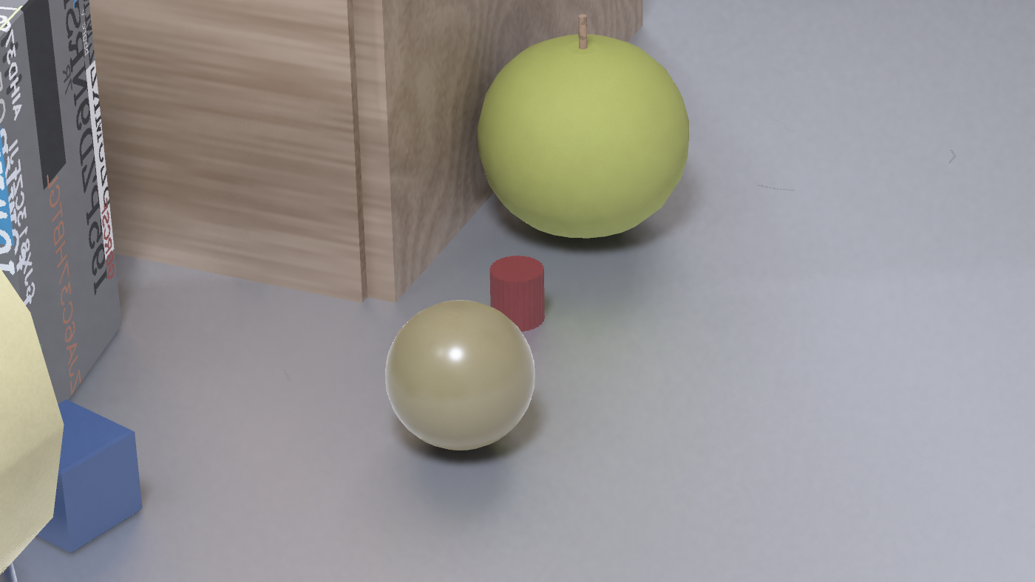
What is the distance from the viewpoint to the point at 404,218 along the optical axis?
81.7 centimetres

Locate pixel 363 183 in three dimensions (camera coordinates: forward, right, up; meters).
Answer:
(0.806, -0.044, 0.031)

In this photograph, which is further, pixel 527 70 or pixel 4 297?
pixel 527 70

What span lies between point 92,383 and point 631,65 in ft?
0.599

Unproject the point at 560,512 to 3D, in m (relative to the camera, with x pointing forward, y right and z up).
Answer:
(0.728, 0.011, -0.057)

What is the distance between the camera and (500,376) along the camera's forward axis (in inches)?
28.84

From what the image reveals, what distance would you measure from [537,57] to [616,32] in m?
0.133

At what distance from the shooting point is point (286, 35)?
78.8cm

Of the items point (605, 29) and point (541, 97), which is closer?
point (541, 97)

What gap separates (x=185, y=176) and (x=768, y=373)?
0.593ft

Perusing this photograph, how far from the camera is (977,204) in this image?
2.850ft

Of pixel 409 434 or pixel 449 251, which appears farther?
pixel 449 251

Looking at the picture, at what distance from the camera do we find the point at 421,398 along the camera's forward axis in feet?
2.404

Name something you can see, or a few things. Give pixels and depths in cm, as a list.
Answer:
- cap (518,290): 80.0 cm

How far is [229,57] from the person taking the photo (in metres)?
0.799

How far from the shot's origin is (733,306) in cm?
81.7

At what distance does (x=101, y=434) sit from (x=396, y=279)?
131mm

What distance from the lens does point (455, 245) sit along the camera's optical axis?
85.1 centimetres
